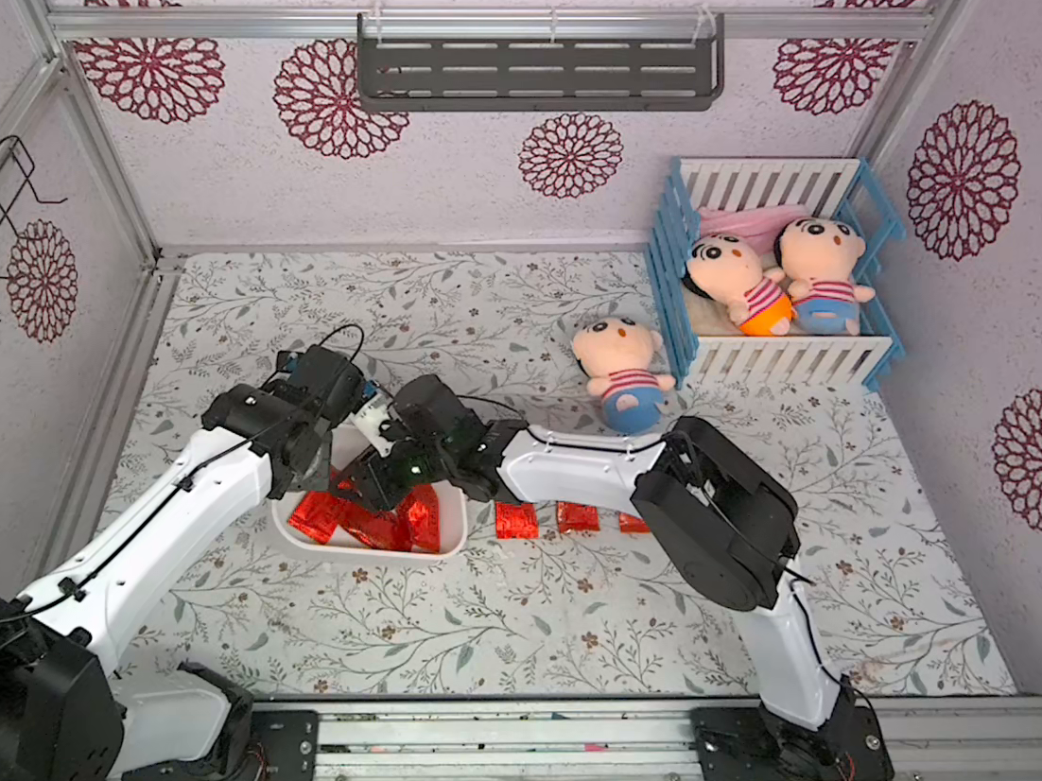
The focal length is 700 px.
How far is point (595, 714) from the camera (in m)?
0.79
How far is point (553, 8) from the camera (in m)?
0.95
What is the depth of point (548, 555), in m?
0.90
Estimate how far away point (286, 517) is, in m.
0.84
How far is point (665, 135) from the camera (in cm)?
112.4
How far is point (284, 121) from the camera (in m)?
1.09
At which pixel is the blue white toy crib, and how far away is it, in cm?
(763, 272), 104.7 cm
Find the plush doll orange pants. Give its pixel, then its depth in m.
(727, 268), 1.028 m
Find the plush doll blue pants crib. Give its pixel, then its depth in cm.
(823, 255), 101.7 cm
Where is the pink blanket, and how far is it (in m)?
(763, 227), 1.122 m
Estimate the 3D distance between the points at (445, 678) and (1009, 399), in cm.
75.6
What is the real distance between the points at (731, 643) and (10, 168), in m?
1.03
